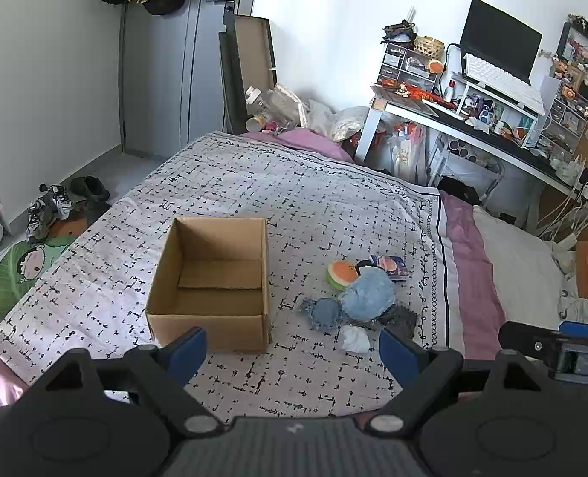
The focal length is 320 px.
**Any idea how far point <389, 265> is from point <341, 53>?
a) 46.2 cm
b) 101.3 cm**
b

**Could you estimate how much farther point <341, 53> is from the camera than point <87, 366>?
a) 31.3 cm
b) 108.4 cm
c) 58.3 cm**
b

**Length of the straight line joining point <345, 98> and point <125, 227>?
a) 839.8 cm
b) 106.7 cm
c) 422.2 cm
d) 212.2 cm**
b

